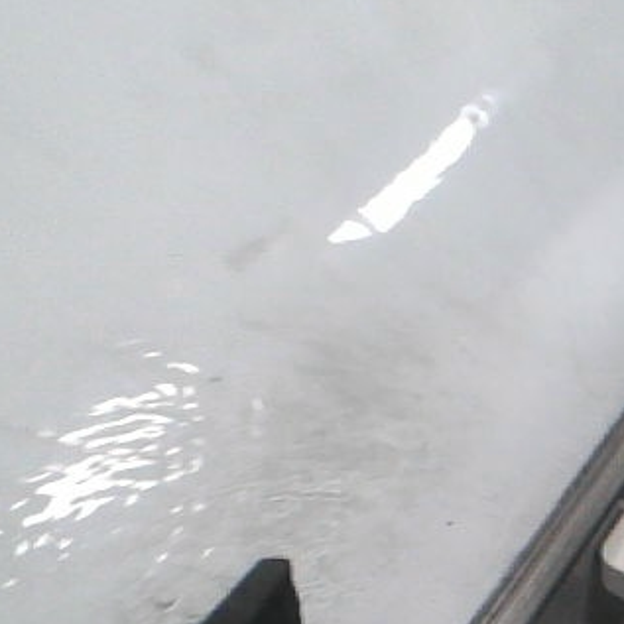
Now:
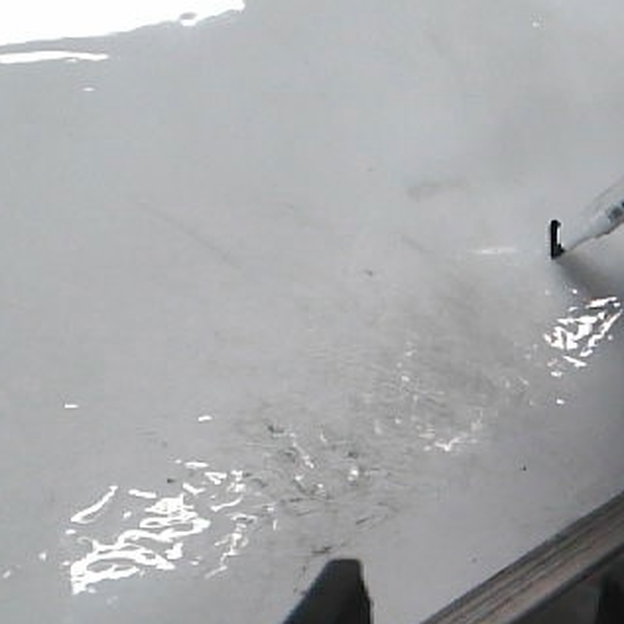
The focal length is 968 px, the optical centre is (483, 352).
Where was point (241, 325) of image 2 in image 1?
[85, 507]
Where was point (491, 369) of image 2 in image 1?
[384, 429]
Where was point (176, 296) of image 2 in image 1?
out of view
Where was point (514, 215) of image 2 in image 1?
[363, 241]
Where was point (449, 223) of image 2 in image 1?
[292, 282]
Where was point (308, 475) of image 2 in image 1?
out of view
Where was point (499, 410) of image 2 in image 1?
[405, 471]
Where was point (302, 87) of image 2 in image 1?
[67, 188]
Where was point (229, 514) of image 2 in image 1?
out of view
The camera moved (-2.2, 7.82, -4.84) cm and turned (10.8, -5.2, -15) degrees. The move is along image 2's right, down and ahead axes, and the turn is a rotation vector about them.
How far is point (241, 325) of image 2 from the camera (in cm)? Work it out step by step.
Match in image 1: (85, 507)
Lens distortion: small
With the camera's turn undone = (85, 507) rotated by (-10.8, 5.2, 15) degrees = (121, 591)
Parallax in y = 591 - 325 = 266 px
Pixels from centre = 591 - 352 = 239 px
Depth = (focal length × move down - pixels from centre × move ahead) / parallax = (968 × 7.82 - 239 × (-4.84)) / 266 = (7569.76 - (-1156.76)) / 266 = 8726.52 / 266 = 32.8 cm
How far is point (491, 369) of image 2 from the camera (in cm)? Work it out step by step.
Match in image 1: (384, 429)
Lens distortion: small
With the camera's turn undone = (384, 429) rotated by (-10.8, 5.2, 15) degrees = (429, 597)
Parallax in y = 597 - 369 = 228 px
Pixels from centre = 597 - 352 = 245 px
Depth = (focal length × move down - pixels from centre × move ahead) / parallax = (968 × 7.82 - 245 × (-4.84)) / 228 = (7569.76 - (-1185.8)) / 228 = 8755.56 / 228 = 38.4 cm
